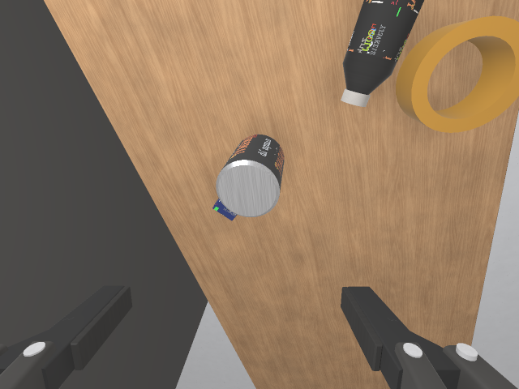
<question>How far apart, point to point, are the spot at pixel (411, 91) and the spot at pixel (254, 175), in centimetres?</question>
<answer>18.9</answer>
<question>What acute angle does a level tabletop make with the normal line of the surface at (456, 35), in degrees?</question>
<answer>89</answer>
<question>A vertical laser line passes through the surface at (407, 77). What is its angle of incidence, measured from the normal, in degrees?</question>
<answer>90</answer>
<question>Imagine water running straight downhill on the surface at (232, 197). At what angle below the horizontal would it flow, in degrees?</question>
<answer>0</answer>
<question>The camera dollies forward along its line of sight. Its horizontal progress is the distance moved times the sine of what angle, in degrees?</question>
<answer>30</answer>
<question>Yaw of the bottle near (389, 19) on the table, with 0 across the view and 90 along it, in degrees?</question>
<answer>78</answer>
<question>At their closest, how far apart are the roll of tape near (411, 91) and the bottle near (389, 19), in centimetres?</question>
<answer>1.7</answer>
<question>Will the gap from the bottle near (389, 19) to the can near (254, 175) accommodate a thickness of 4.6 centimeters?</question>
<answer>yep</answer>
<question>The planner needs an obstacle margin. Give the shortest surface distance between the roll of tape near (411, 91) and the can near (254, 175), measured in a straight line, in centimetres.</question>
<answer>15.7</answer>
